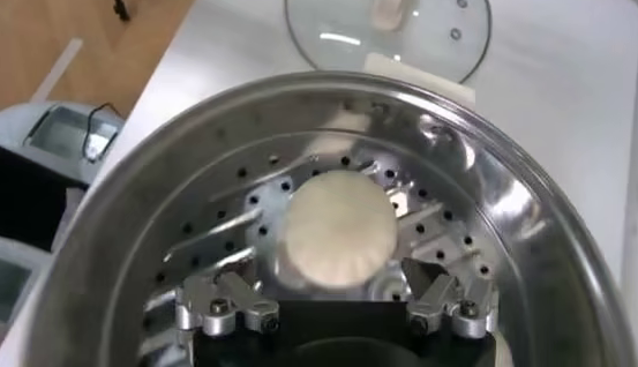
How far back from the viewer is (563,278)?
220 millimetres

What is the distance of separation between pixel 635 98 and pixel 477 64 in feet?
0.718

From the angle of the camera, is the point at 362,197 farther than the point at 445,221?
No

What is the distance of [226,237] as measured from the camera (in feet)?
0.857

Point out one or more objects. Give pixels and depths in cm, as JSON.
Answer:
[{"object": "baozi", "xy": [339, 230], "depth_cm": 23.6}]

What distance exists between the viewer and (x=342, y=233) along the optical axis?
236 mm

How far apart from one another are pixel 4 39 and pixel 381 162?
1.572 meters

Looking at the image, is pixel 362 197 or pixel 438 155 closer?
pixel 362 197

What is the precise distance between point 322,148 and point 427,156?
76 millimetres

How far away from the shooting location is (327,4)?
505 millimetres

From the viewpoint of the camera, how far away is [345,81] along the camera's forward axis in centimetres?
23.4

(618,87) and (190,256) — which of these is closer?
(190,256)

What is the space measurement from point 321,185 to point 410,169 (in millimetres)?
78

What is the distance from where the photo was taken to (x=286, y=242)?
0.253 m

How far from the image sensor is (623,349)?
0.637ft

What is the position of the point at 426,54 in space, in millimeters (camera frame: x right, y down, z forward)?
(138, -166, 492)

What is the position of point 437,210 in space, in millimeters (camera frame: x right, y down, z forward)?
(86, 20, 279)

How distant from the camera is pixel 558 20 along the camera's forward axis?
534mm
